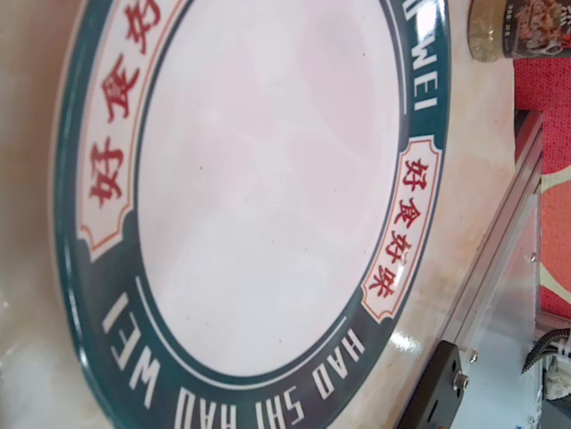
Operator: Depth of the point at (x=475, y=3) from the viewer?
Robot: 25.9 cm
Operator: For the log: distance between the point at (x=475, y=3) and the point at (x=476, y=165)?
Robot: 9.8 cm
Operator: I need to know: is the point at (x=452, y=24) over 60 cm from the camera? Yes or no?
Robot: no
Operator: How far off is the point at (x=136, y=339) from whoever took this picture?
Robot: 10.9 cm
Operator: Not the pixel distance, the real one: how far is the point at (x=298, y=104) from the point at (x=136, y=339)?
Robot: 8.4 cm
